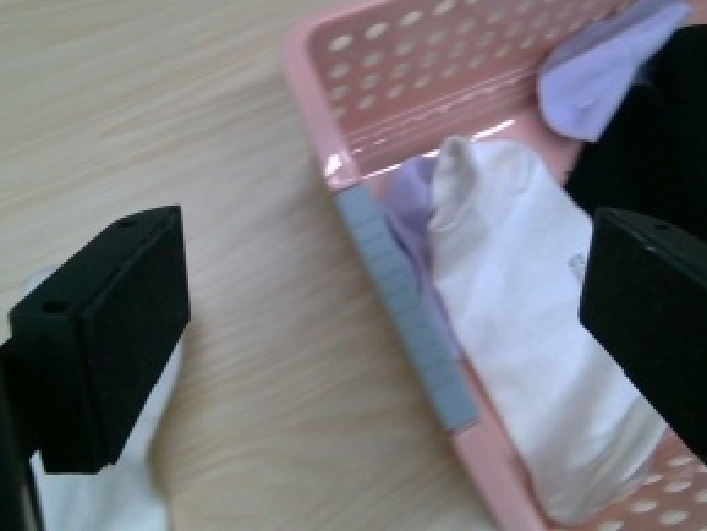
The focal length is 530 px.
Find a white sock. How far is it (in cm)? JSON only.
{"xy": [510, 228], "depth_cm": 24.0}
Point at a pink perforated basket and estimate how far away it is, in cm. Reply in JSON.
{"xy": [414, 62], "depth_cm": 23.6}
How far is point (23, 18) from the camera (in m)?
0.28
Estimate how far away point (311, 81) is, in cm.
18.0
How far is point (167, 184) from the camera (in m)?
0.26
